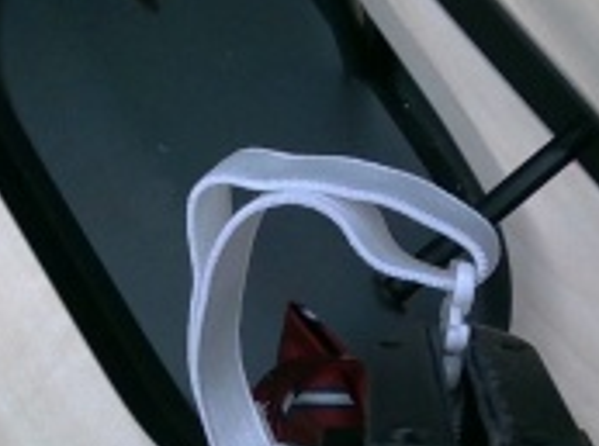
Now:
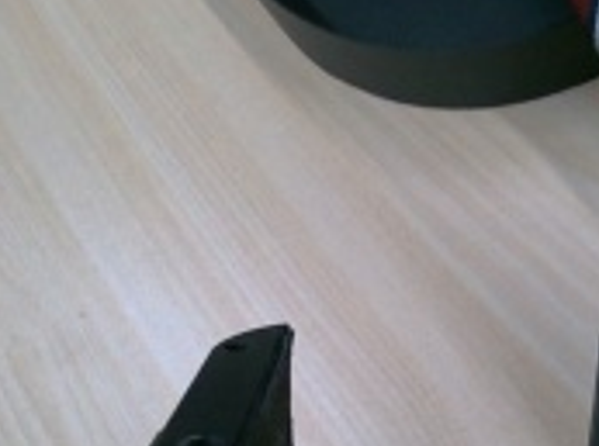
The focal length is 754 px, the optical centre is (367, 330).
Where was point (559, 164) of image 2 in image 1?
out of view
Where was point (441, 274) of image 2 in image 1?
out of view
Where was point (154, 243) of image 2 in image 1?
out of view
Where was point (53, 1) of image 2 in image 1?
out of view
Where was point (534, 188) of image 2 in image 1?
out of view
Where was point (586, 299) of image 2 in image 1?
out of view
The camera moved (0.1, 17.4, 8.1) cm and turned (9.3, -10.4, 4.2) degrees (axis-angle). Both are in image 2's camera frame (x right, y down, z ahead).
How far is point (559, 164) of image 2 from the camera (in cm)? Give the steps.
Match in image 1: out of view, so can't triangulate
Depth by eye ~ 19.7 cm
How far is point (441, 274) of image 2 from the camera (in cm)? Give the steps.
Match in image 1: out of view, so can't triangulate
Depth by eye ~ 19.9 cm
